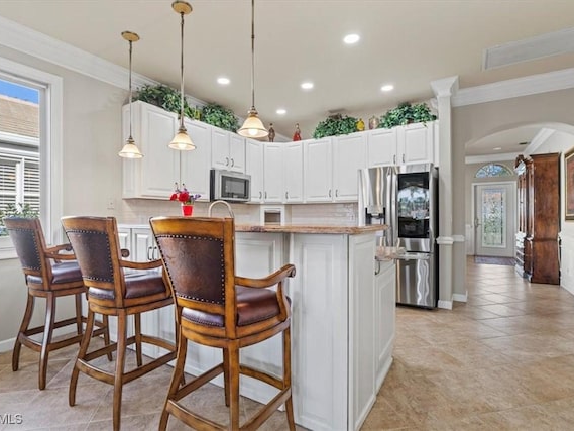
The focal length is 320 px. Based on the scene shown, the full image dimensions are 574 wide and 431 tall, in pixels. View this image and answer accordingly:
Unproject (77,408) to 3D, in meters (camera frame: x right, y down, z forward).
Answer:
(-1.27, 1.17, 1.91)

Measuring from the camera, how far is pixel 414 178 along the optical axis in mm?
3972

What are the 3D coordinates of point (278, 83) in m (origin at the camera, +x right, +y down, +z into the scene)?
(-0.10, -1.62, 3.96)

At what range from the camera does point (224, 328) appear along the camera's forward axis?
1.36 metres

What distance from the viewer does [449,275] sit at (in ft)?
13.5

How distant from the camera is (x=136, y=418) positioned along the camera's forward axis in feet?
6.01

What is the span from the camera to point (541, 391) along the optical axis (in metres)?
2.21

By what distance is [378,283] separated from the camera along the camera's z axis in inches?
83.4

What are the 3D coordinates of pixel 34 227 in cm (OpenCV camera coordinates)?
(-167, 8, 208)

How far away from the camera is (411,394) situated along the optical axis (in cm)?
214

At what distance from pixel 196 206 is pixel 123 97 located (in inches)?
62.9

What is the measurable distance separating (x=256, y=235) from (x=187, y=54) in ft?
7.58

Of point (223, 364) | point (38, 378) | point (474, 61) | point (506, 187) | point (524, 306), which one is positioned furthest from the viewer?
point (506, 187)

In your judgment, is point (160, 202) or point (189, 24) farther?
point (160, 202)

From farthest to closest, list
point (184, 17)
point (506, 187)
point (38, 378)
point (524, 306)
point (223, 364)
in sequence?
point (506, 187) > point (524, 306) > point (184, 17) > point (38, 378) > point (223, 364)

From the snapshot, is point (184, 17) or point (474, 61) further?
point (474, 61)

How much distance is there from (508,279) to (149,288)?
21.4 ft

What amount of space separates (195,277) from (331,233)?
678 millimetres

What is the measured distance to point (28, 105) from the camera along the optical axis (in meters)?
2.92

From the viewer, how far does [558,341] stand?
3.09 m

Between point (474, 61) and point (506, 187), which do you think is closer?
point (474, 61)

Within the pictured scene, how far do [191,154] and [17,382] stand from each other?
2.70 meters

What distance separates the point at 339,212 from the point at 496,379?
3082mm
